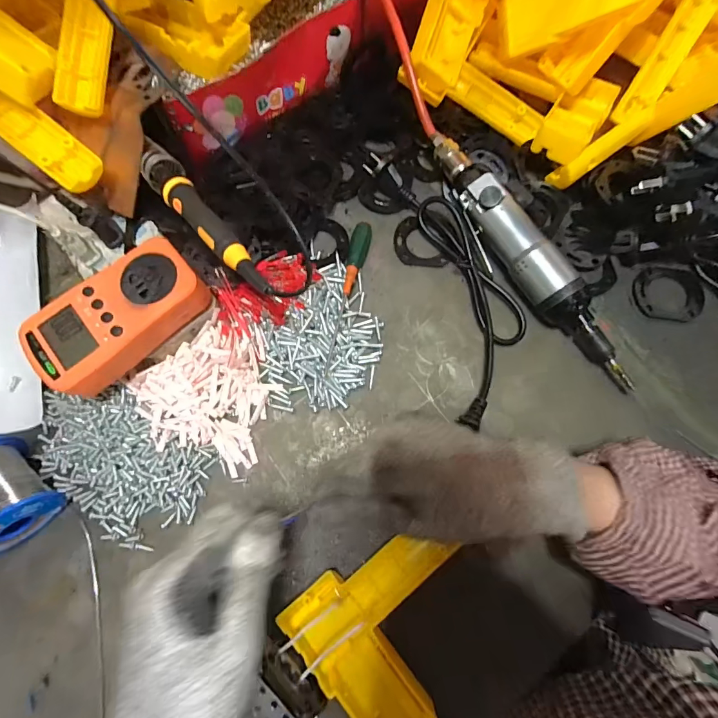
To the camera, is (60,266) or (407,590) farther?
(60,266)

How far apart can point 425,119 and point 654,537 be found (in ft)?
1.199

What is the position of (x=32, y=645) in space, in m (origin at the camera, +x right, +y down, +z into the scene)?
(-0.240, 0.211, 0.285)

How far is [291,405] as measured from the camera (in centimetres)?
32.9

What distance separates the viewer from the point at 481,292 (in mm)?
340

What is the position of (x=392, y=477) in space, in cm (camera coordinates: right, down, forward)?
(1.8, 6.4, 21.1)

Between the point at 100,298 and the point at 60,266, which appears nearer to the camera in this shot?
the point at 100,298

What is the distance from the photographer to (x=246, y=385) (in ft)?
1.073

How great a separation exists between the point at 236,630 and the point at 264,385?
18.1 centimetres

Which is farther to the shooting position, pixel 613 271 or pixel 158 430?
pixel 613 271

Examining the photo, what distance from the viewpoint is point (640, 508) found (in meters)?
0.218

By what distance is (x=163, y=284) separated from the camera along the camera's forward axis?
0.289 m

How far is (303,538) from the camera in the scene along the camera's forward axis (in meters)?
0.303

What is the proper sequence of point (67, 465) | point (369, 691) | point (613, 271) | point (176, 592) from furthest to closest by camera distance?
point (613, 271)
point (67, 465)
point (369, 691)
point (176, 592)

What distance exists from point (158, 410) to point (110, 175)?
0.197 metres

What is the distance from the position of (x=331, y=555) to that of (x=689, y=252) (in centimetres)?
39.6

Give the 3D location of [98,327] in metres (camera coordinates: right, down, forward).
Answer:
(-0.188, -0.023, 0.280)

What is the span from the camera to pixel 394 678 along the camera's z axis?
0.880 feet

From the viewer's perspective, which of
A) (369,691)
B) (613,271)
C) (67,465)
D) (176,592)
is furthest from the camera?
(613,271)

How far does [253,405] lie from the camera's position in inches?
12.71

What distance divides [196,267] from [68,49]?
175 millimetres

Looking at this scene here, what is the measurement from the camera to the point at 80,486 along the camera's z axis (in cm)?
31.3

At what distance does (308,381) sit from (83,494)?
0.657 feet
